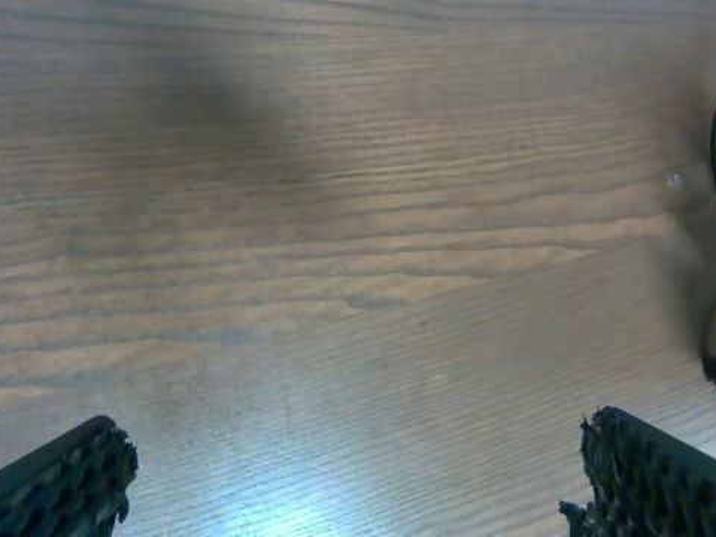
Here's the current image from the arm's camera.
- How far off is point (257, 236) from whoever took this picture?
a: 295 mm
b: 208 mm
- a
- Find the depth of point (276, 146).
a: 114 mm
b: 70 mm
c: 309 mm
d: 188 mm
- c
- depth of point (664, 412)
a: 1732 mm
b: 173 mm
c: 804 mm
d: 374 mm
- d
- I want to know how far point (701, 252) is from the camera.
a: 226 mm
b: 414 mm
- b
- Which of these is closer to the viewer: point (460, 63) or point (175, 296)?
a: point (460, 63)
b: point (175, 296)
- b
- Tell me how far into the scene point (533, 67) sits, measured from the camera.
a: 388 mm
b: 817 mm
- a
